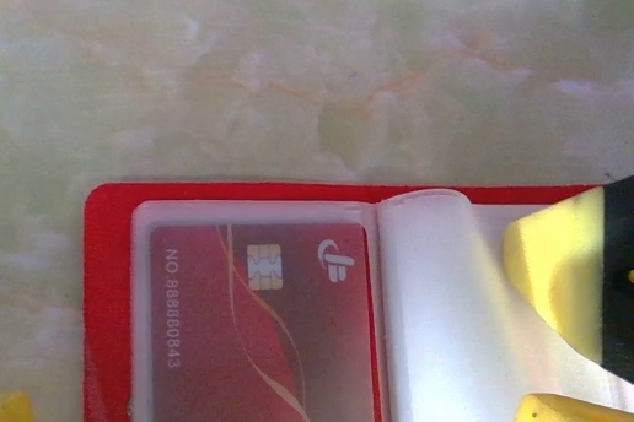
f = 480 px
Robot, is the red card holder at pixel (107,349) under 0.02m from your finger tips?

no

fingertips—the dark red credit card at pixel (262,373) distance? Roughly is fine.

It measures 2cm.

